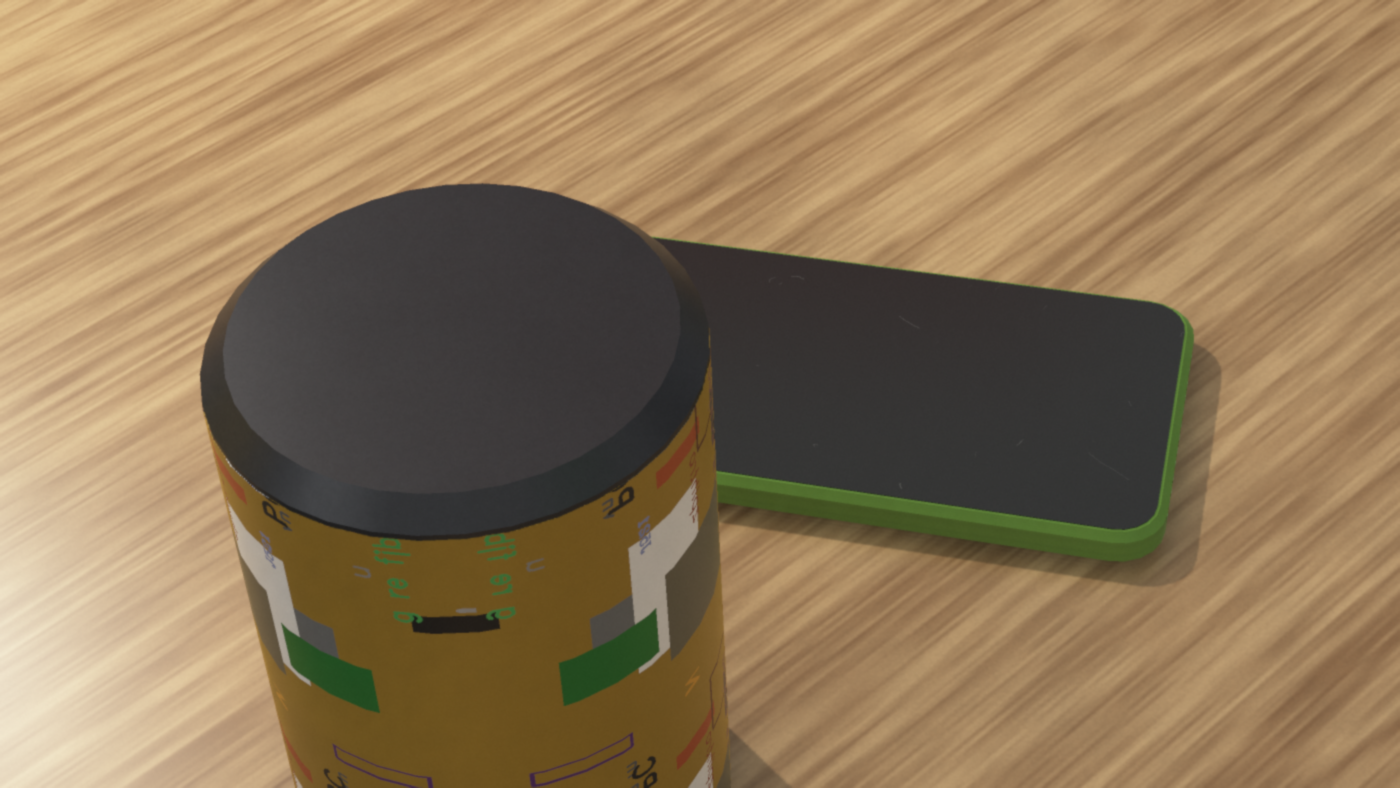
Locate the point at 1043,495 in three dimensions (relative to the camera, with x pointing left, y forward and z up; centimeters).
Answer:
(-6.5, 47.5, -1.9)

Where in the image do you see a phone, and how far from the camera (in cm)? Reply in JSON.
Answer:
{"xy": [942, 401], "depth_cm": 49.4}

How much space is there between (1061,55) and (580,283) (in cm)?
24.9

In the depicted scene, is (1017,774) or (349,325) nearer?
(349,325)

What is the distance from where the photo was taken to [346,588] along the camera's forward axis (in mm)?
351

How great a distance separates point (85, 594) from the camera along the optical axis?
1.565 ft

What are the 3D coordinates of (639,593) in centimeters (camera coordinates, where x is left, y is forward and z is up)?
(0.9, 36.3, -2.9)

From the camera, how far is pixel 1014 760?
44.0 centimetres

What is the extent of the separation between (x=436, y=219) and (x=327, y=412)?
1.69 inches

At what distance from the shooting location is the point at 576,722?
37.2 cm

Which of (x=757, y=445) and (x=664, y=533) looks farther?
(x=757, y=445)

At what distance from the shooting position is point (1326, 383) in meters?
0.505

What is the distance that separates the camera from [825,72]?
0.586 metres

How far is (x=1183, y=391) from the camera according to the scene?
495 millimetres

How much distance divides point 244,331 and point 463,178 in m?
0.203

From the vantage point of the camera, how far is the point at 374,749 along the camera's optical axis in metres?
0.376

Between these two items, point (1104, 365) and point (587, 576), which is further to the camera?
point (1104, 365)

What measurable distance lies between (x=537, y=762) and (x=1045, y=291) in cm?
18.6
